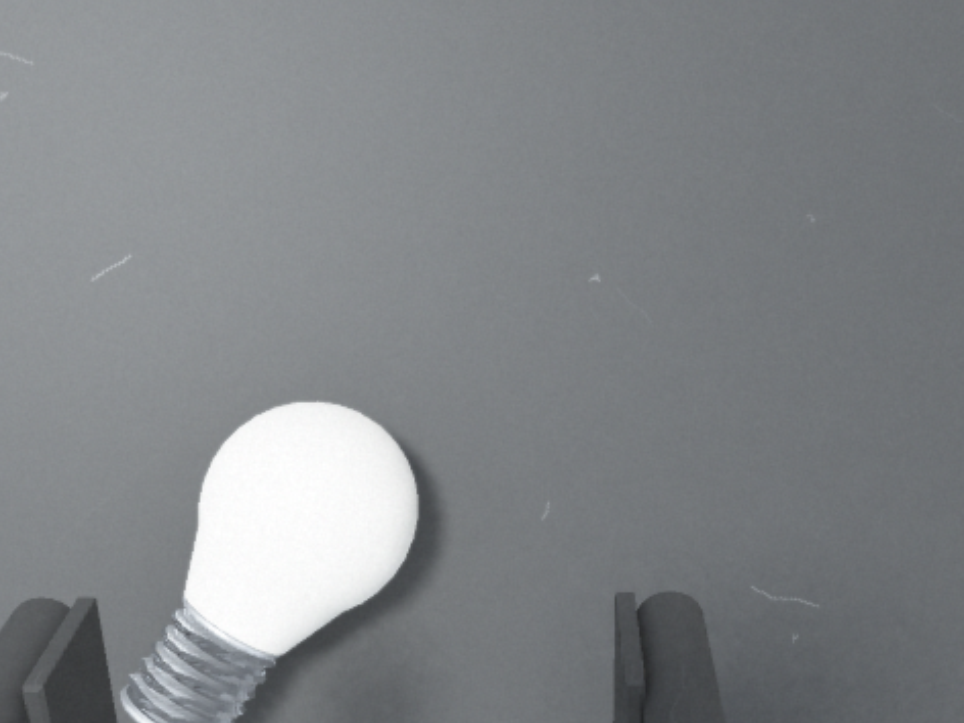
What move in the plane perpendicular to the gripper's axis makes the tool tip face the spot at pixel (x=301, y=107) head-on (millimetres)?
38 to the left / 35 up
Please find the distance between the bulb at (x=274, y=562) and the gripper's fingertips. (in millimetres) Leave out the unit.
109
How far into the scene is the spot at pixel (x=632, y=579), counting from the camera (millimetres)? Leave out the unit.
313
